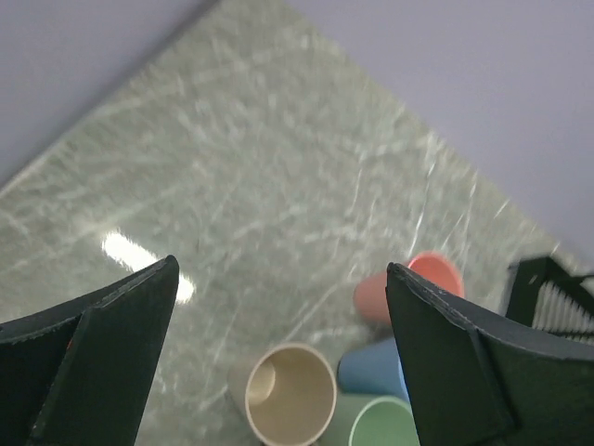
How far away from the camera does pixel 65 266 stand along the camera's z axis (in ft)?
1.260

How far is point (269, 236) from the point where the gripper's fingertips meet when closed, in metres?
0.333

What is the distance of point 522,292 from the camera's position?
23.07 inches

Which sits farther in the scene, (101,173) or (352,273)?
(352,273)

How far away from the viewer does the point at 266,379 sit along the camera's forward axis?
1.433ft

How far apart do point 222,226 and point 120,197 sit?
0.403ft

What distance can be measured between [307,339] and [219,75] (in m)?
0.380

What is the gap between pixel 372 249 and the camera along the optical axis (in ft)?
1.767

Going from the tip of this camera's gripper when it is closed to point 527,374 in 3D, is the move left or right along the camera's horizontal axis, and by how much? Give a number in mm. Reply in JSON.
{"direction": "right", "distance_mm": 43}

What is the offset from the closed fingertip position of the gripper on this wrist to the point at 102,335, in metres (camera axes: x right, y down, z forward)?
(-0.044, 0.011, -0.056)

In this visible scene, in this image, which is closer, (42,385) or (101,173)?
(42,385)

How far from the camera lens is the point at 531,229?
689 mm

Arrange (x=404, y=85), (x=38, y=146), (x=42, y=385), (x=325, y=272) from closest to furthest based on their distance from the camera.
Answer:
(x=42, y=385) → (x=38, y=146) → (x=325, y=272) → (x=404, y=85)

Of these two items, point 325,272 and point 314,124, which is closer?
point 325,272

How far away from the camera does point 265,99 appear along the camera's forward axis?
52.9 centimetres

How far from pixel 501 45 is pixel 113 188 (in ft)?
1.826

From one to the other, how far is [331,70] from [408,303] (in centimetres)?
54.8

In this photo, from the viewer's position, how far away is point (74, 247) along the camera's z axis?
39.1cm

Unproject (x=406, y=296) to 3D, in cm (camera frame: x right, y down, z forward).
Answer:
(3.7, 2.4, 12.2)

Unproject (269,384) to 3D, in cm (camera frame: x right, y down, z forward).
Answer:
(-3.1, 19.1, 43.7)

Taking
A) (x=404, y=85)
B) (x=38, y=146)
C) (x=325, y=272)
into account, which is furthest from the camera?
(x=404, y=85)

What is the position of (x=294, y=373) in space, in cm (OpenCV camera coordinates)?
(-0.1, 16.3, 40.1)

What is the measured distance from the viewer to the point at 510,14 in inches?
18.78

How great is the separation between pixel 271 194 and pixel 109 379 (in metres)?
0.409

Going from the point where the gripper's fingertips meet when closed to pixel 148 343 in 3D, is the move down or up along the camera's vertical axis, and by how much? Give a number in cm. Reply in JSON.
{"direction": "down", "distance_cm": 2.2}

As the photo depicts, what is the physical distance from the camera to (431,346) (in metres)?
0.099

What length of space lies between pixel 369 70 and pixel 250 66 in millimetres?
218
